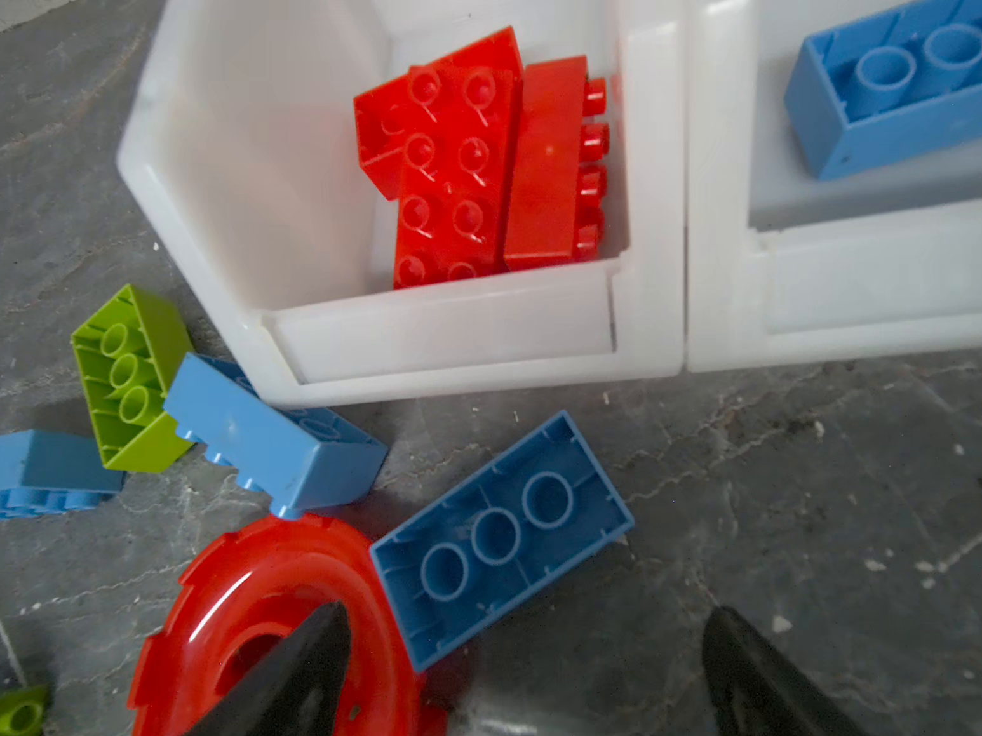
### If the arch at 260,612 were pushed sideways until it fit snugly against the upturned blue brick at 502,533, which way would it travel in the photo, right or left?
Right

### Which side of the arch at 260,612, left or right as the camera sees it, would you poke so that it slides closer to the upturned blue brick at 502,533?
Left

